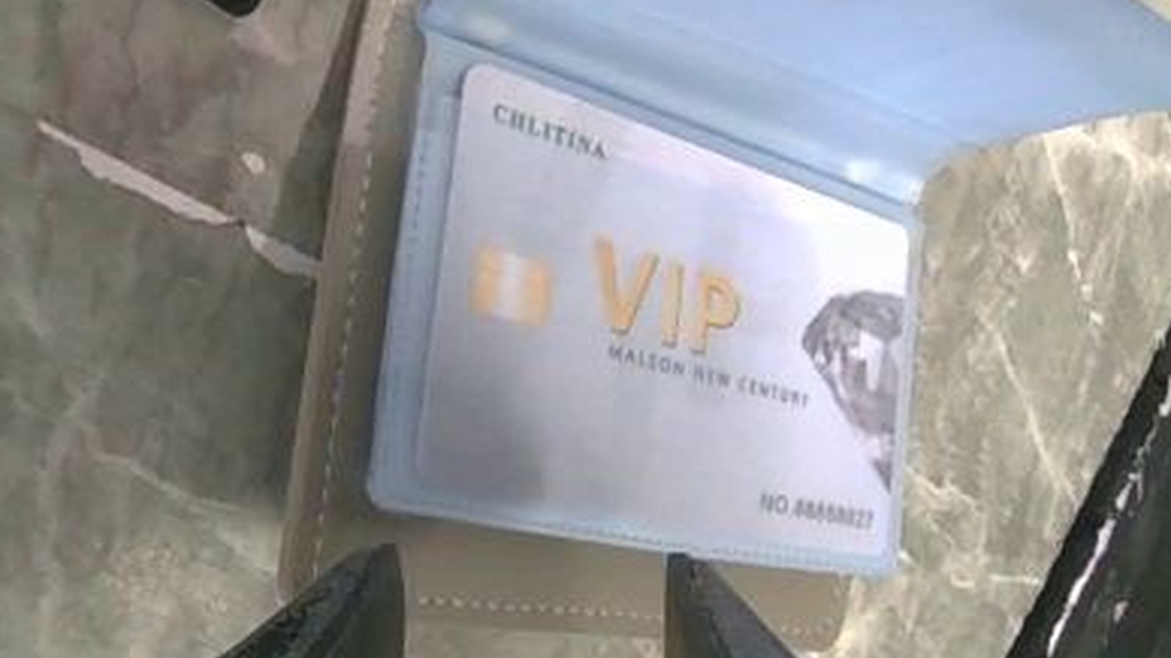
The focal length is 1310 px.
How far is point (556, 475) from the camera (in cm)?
16.8
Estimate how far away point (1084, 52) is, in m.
0.169
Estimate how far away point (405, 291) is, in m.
0.157
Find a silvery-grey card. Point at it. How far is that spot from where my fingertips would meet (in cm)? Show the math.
Where the fingertips would meet: pixel (531, 584), depth ≈ 14.9 cm
Silvery-grey card: pixel (665, 390), depth ≈ 17.9 cm
Ahead = object depth - fingertip depth = 17.9 - 14.9 = 3.0 cm
Right of the fingertips ≈ 1.7 cm
Down from the fingertips ≈ -2.3 cm
Straight-line distance = sqrt(ahead^2 + right^2 + down^2) = sqrt(3.0^2 + 1.7^2 + (-2.3)^2) = 4.1 cm
